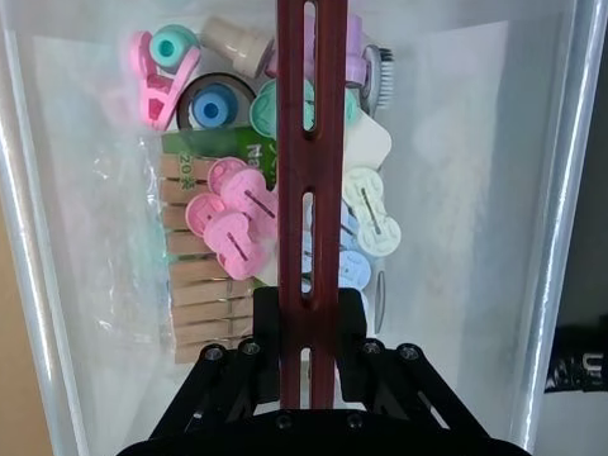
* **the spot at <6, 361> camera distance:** 42.3 cm.
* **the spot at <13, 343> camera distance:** 41.8 cm.
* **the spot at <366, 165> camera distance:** 32.8 cm.
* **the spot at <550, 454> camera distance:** 110.5 cm.
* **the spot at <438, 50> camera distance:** 33.7 cm.
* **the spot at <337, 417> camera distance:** 12.2 cm.
